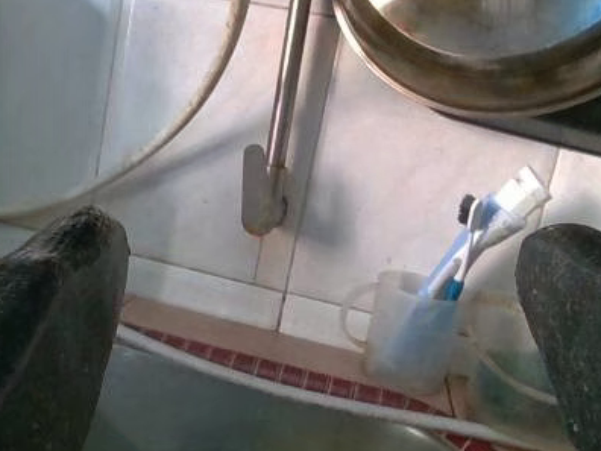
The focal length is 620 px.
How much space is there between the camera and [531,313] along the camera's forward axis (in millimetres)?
102

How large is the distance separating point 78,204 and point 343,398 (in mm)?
296

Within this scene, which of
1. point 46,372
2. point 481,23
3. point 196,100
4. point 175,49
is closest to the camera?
point 46,372

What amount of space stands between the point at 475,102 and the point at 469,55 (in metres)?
0.046

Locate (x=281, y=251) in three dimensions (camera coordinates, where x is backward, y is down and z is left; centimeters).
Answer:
(-54.0, 2.2, 1.7)

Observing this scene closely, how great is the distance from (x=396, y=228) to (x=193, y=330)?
19.3 cm

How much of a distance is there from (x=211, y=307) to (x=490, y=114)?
28.9 centimetres

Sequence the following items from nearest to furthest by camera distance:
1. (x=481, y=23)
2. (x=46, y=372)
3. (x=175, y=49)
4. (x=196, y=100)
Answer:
(x=46, y=372), (x=481, y=23), (x=196, y=100), (x=175, y=49)

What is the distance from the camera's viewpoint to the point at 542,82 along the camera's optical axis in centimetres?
42.7

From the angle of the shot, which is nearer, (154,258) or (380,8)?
(380,8)

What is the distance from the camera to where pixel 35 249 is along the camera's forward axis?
77mm

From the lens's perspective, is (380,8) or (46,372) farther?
(380,8)

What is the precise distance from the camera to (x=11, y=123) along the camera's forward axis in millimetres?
552

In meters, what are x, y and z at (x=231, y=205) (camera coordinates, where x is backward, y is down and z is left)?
(-0.538, -0.018, 0.061)

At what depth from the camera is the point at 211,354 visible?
482 millimetres

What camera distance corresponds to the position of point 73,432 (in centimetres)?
7.6

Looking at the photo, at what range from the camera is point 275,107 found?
490mm

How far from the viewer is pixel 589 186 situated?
498mm

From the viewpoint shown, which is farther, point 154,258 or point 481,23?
point 154,258

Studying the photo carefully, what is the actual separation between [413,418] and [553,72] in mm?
258

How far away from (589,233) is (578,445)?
3.1 cm

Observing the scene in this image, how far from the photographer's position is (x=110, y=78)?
1.756 feet

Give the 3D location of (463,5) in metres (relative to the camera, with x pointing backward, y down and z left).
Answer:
(-0.417, -0.150, -0.111)
